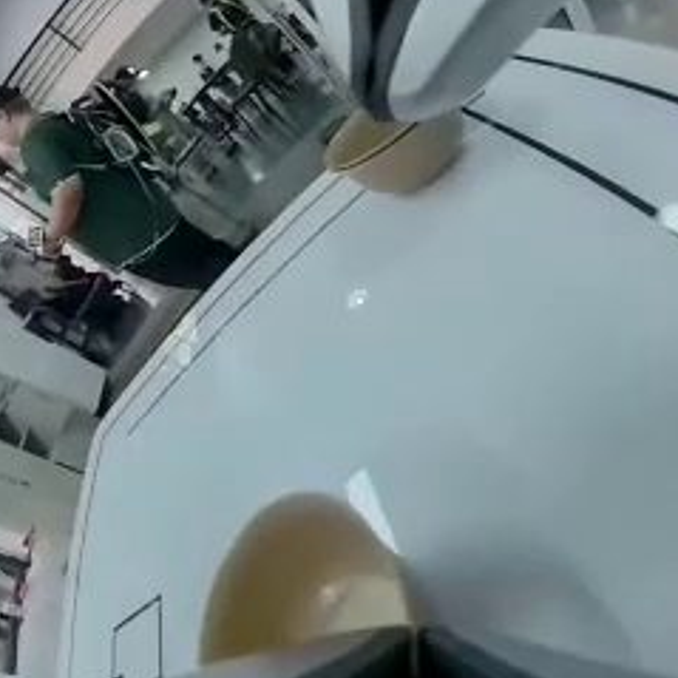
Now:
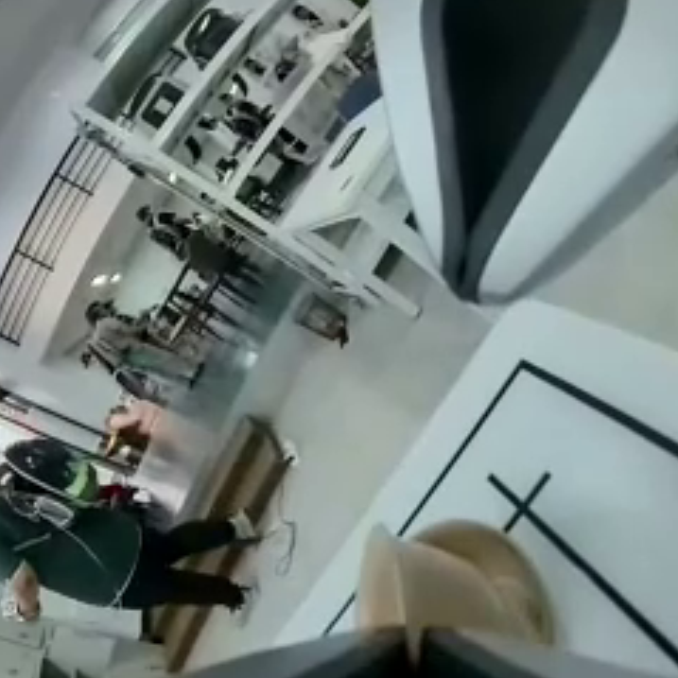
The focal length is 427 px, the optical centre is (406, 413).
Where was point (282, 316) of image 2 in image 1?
[305, 135]
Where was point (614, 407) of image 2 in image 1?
[538, 59]
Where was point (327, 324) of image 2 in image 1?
hidden
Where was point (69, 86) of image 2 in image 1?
out of view
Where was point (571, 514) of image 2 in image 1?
[490, 104]
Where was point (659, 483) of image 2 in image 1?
[548, 81]
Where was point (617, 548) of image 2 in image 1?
[511, 110]
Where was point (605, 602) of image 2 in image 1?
[494, 132]
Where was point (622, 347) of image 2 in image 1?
[556, 36]
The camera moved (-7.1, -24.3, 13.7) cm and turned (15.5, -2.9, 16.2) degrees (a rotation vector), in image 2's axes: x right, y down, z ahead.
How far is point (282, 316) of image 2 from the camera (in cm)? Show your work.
Match in image 1: (305, 135)
Lens distortion: too large to triangulate
Depth by eye ≈ 300.9 cm
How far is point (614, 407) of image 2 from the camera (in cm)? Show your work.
Match in image 1: (538, 59)
Lens distortion: too large to triangulate
Depth by eye ≈ 24.4 cm
